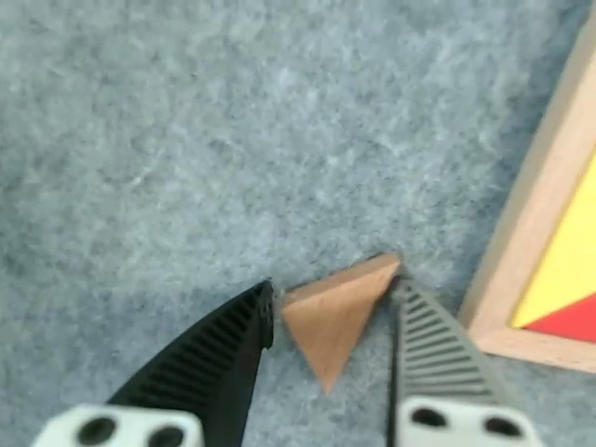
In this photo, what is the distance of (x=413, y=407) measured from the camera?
0.244 ft

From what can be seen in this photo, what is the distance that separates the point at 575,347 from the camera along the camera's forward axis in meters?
0.114

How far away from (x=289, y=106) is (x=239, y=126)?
1.3 cm

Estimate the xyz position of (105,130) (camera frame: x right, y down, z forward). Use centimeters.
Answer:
(-4.6, -2.2, 10.1)

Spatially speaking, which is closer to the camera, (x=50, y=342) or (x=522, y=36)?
(x=522, y=36)

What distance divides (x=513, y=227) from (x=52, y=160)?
113mm

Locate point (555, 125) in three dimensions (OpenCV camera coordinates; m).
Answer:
(0.056, -0.021, 0.092)

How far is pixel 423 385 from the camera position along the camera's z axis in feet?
0.267

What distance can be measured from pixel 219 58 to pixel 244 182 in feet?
0.095

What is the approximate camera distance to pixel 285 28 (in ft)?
0.299

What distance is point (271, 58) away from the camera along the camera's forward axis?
0.094 meters

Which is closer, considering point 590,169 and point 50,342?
point 590,169

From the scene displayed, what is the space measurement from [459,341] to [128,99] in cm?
9.3

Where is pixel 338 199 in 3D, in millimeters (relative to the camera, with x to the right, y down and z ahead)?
(11, -6, 106)

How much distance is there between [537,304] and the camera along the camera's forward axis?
0.108 metres

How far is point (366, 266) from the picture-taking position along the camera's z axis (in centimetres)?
11.2

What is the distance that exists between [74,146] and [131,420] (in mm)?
66

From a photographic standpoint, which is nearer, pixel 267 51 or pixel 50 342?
pixel 267 51

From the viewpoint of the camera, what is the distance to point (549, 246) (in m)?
0.101

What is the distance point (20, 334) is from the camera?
0.416 ft

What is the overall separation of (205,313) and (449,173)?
76 millimetres
